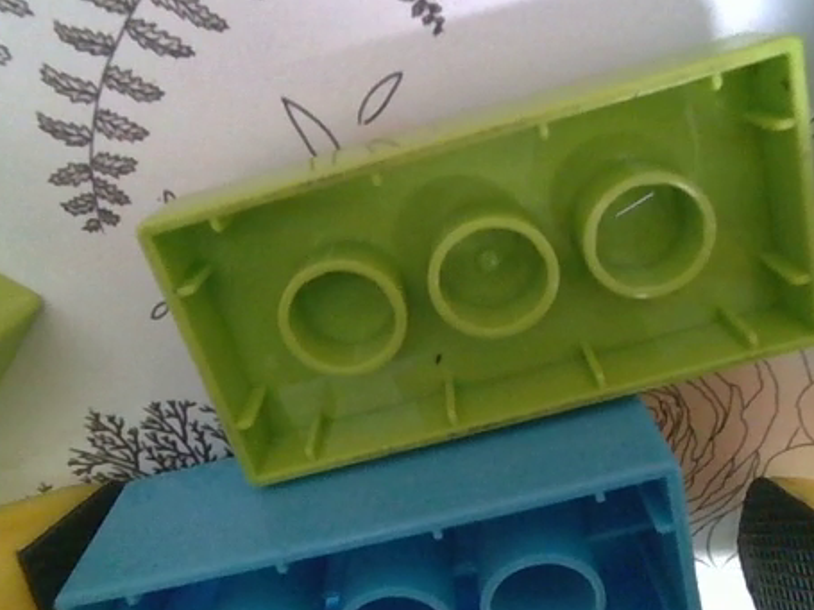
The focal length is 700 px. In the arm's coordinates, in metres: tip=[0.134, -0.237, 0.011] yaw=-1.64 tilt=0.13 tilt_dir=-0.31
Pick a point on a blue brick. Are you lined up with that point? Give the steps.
Blue brick: pixel (537, 535)
Where the gripper would land: (436, 513)
Error right in the image ≈ 0.010 m
Error up in the image ≈ 0.012 m, after correcting for the viewing angle (in raw pixels, the point is below the landing spot)
Image right, in the arm's axes = (cos(yaw), sin(yaw)) = (cos(-1.64), sin(-1.64)) = (-0.069, -0.998)
Image up, in the arm's axes = (-sin(yaw), cos(yaw)) = (0.998, -0.069)
Move = error right * image right + error up * image up = 0.010 * (-0.069, -0.998) + 0.012 * (0.998, -0.069) = (0.011, -0.011) m
New position = tip + move = (0.134, -0.237) + (0.011, -0.011) = (0.145, -0.248) m
Length of the move = sqrt(0.011^2 + (-0.011)^2) = 0.016 m
Lined up (within 0.02 m)? 0.016 < 0.02, so yes
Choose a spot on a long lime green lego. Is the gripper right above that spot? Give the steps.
Long lime green lego: pixel (546, 256)
Where the gripper would land: (436, 513)
Error right in the image ≈ 0.011 m
Error up in the image ≈ 0.041 m
Image right, in the arm's axes = (cos(yaw), sin(yaw)) = (cos(-1.64), sin(-1.64)) = (-0.069, -0.998)
Image up, in the arm's axes = (-sin(yaw), cos(yaw)) = (0.998, -0.069)
Move = error right * image right + error up * image up = 0.011 * (-0.069, -0.998) + 0.041 * (0.998, -0.069) = (0.040, -0.014) m
New position = tip + move = (0.134, -0.237) + (0.040, -0.014) = (0.174, -0.251) m
Length of the move = sqrt(0.040^2 + (-0.014)^2) = 0.042 m
Lined up (within 0.02 m)? 0.042 >= 0.02, so no
